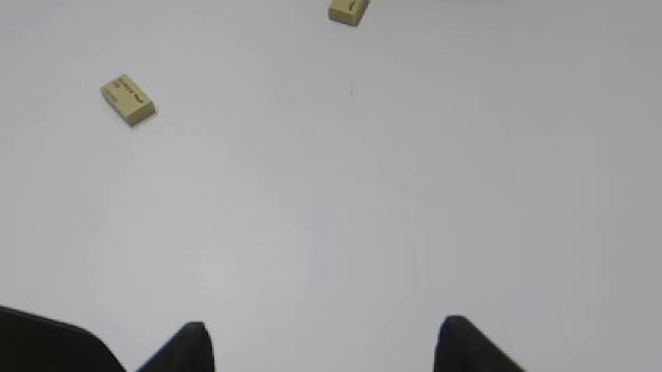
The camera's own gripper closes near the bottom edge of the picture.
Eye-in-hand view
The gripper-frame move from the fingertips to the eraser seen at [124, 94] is 13 centimetres left, 1 centimetre up and 29 centimetres forward.
